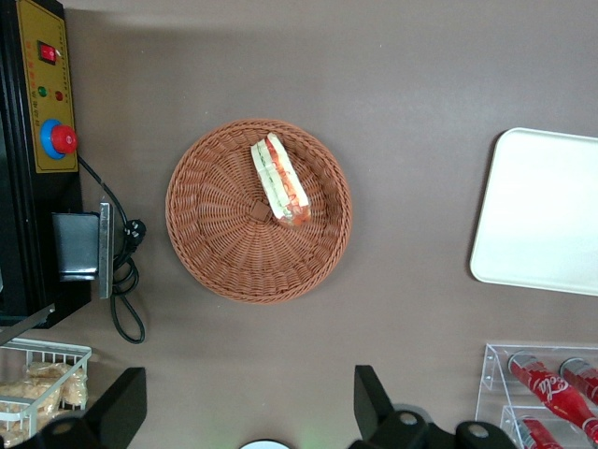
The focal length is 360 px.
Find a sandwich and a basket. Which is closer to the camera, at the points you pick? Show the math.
Sandwich: at (280, 181), depth ≈ 51.1 cm
Basket: at (224, 253), depth ≈ 61.3 cm
Depths: 51.1 < 61.3
Answer: sandwich
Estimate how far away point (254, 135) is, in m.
0.559
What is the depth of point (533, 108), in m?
0.586
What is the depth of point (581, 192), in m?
0.607
